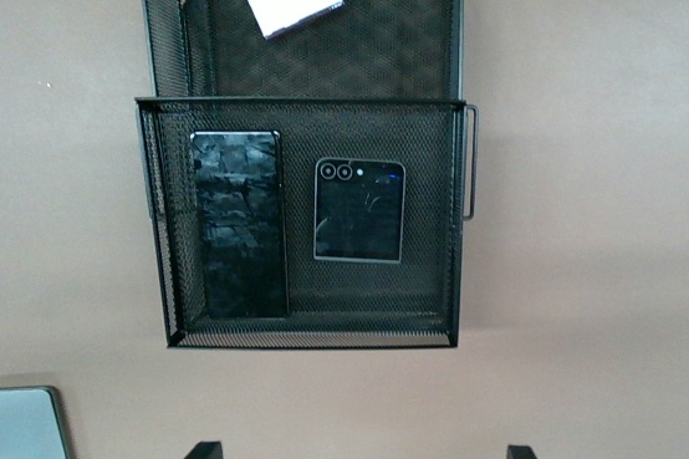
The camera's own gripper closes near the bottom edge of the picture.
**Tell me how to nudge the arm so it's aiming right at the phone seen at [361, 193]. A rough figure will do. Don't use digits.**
Left by nineteen millimetres, up by one hundred four millimetres

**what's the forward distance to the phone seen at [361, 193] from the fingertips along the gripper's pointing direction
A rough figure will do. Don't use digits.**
Two hundred thirty-four millimetres

